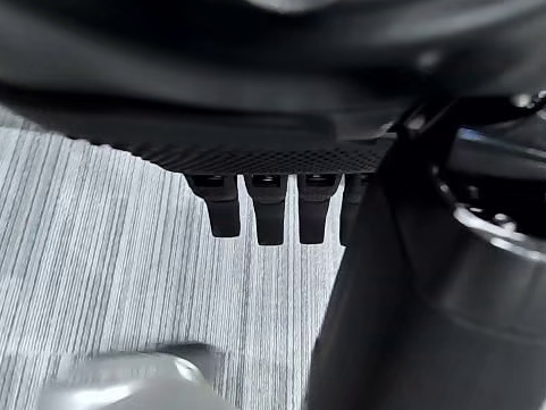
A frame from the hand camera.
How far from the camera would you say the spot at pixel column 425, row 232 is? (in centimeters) 5.9
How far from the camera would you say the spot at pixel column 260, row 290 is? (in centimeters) 64.3
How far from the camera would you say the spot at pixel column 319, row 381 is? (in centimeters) 8.2
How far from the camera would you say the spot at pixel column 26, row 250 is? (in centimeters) 59.5
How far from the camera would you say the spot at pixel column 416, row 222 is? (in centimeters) 6.0
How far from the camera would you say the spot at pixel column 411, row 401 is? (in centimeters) 6.5
